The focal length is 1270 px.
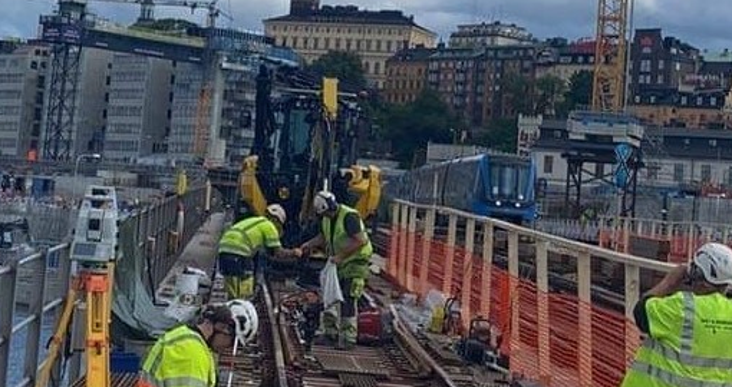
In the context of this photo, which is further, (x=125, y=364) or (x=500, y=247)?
(x=500, y=247)

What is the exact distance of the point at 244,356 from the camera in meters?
12.3

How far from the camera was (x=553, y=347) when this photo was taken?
36.0ft

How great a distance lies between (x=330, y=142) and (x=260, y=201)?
1655mm

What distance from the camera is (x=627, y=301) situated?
335 inches

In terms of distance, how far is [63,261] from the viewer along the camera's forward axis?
405 inches

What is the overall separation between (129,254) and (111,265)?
5958 mm

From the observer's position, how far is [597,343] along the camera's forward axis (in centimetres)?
942

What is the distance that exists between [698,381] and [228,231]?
297 inches

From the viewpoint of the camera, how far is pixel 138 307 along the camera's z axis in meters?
12.6

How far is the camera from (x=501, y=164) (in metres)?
37.2

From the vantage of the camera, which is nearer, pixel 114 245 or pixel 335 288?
pixel 114 245

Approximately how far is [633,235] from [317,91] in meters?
11.3

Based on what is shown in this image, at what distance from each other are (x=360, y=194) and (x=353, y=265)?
8.64 metres

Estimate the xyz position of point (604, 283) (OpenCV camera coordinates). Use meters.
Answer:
(4.31, 1.62, 22.91)

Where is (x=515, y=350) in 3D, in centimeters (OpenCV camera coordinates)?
(145, 152, 1227)

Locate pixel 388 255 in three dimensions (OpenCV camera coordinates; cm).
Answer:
(46, 129, 2621)

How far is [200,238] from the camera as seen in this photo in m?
33.9

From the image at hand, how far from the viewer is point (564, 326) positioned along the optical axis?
420 inches

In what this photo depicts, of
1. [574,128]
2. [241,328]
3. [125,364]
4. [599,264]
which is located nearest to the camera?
[241,328]

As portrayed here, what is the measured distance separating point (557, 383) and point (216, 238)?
76.3ft

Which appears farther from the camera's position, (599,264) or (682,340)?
(599,264)

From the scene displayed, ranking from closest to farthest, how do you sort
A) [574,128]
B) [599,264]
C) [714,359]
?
[714,359] → [599,264] → [574,128]
